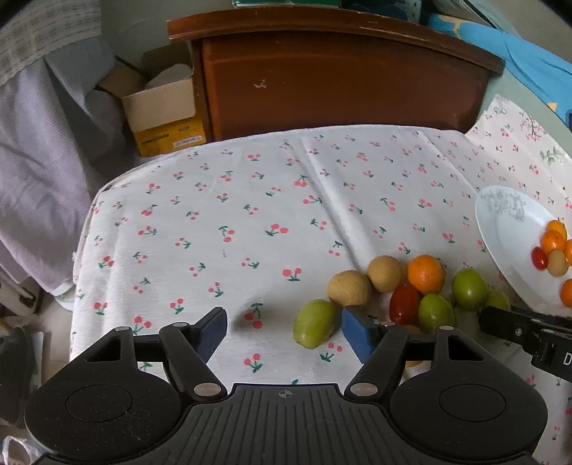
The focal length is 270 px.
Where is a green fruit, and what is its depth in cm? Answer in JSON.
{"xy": [314, 323], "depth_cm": 15.3}
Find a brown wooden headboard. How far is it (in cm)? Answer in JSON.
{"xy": [272, 68], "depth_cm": 26.1}
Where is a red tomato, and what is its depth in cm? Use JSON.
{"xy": [404, 304], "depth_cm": 16.4}
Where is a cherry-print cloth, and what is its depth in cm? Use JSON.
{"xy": [247, 226], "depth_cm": 22.7}
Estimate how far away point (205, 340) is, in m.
0.111
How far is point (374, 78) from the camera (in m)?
0.288
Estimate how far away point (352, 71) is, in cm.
27.8
